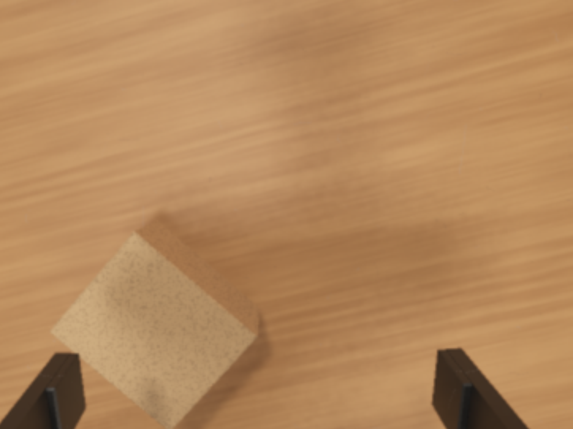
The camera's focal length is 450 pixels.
### Where along the depth axis is the box at column 159, row 323, counting from the camera in centimeters?
roughly 18.0 cm

### What's the distance from my viewpoint to the point at column 209, row 252 in centimeters?
roughly 21.8 cm

### I'd like to know the distance between the point at column 489, row 19 and the box at column 159, row 323. [centimeters]
roughly 19.7 cm

### camera to the point at column 489, row 19 distance pls
[centimeters]
roughly 21.3 cm

